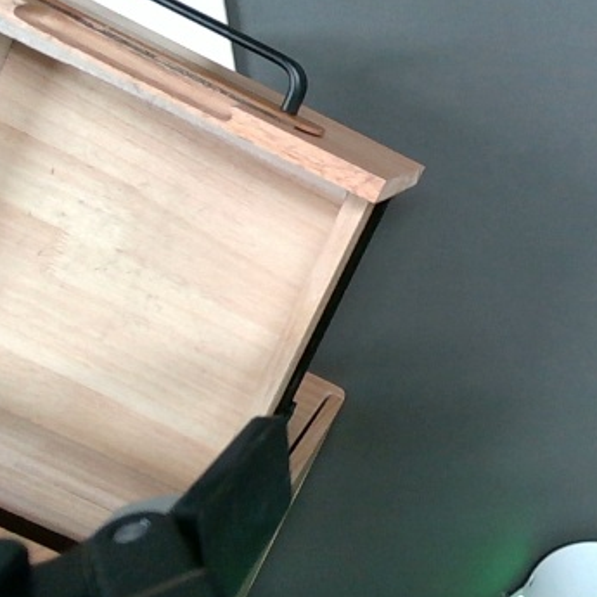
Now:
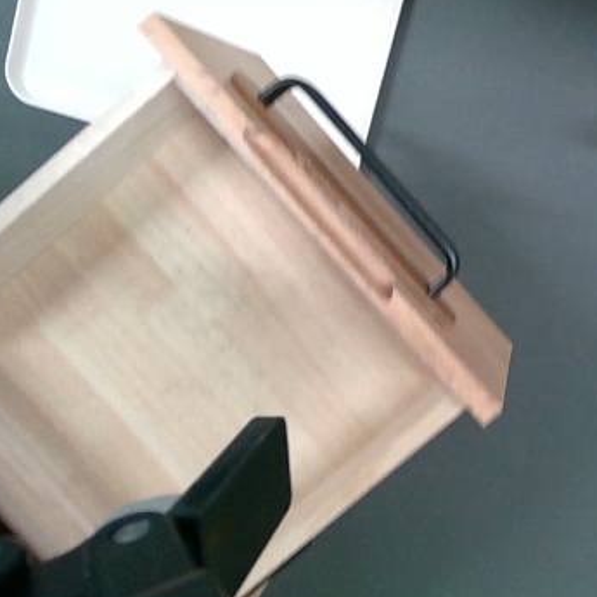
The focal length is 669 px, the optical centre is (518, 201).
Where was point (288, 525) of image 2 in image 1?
[254, 399]
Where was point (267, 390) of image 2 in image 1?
[197, 295]
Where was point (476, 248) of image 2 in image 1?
[384, 118]
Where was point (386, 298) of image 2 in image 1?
[227, 119]
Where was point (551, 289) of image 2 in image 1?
[472, 128]
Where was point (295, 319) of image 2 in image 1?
[193, 215]
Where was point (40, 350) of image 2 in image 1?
out of view
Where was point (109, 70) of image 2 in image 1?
out of view
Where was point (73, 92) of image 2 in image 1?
out of view
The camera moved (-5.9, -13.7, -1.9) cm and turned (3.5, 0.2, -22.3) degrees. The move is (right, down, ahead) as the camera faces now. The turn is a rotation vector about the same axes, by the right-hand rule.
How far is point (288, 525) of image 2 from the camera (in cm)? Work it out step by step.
Same point in image 1: (254, 399)
Lens distortion: small
Without the rotation = (254, 399) rotated by (-3.5, -0.2, 22.3) degrees = (183, 325)
Disparity in y = 325 - 525 = -200 px
Pixels from centre = 325 - 201 = 124 px
Depth = (focal length * move down - pixels from centre * move ahead) / disparity = (669 * (-13.7) - 124 * (-1.9)) / (-200) = (-9165.3 - (-235.6)) / (-200) = -8929.7 / (-200) = 44.6 cm
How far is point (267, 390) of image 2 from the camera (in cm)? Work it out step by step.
Same point in image 1: (197, 295)
Lens distortion: small
Without the rotation = (197, 295) rotated by (-3.5, -0.2, 22.3) degrees = (173, 205)
Disparity in y = 205 - 390 = -185 px
Pixels from centre = 205 - 201 = 4 px
Depth = (focal length * move down - pixels from centre * move ahead) / disparity = (669 * (-13.7) - 4 * (-1.9)) / (-185) = (-9165.3 - (-7.6)) / (-185) = -9157.7 / (-185) = 49.5 cm
